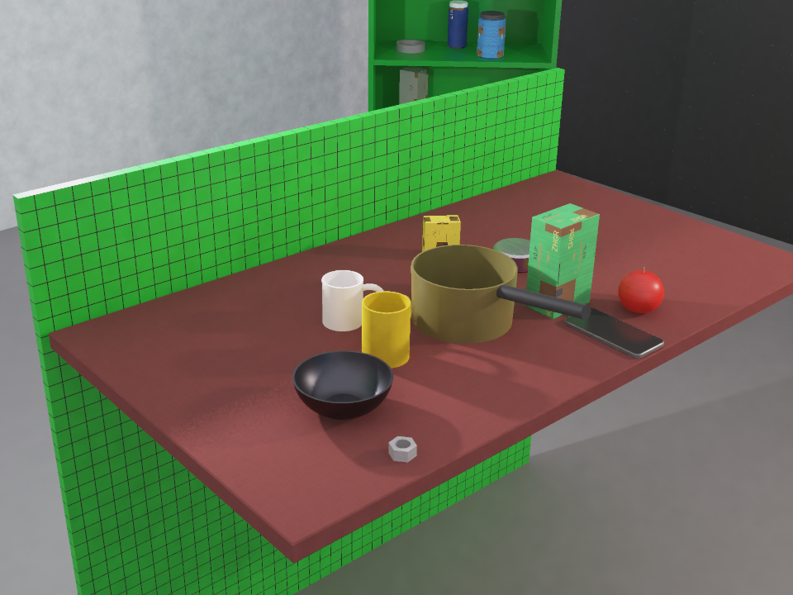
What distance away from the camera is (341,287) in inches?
63.16

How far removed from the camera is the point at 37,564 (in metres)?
2.337

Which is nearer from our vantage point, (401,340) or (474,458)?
(474,458)

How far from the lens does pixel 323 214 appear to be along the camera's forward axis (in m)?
1.928

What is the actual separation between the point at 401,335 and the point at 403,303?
55mm

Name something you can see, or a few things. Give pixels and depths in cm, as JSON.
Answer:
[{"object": "box", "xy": [562, 254], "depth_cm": 164.0}, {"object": "nut", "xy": [402, 449], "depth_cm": 132.5}]

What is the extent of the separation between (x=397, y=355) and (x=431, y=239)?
1.263 feet

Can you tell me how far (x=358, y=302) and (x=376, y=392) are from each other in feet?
0.725

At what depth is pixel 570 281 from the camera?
1.680 metres

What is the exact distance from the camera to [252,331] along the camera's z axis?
5.355ft

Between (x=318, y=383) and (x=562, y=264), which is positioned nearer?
(x=318, y=383)

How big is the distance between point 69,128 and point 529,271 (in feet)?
9.510

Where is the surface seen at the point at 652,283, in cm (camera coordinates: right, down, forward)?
(41.6, -2.2, 167.3)

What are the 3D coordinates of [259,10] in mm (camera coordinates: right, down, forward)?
(-604, -1269, 4541)

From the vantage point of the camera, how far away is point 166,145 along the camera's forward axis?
4433 mm

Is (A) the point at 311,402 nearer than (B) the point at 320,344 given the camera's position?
Yes

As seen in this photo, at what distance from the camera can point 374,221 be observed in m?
2.024

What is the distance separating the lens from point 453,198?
2154 mm
